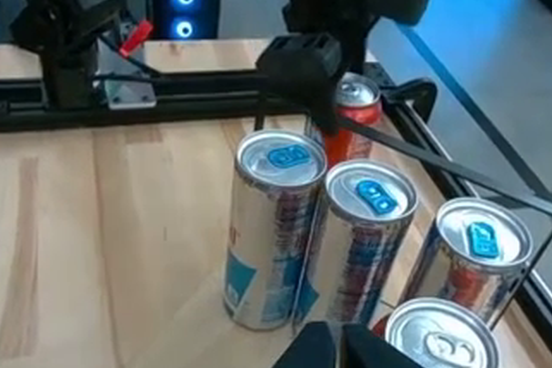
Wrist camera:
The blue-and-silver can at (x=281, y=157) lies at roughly 318 millimeters from the camera.
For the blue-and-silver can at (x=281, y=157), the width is 46 millimeters.
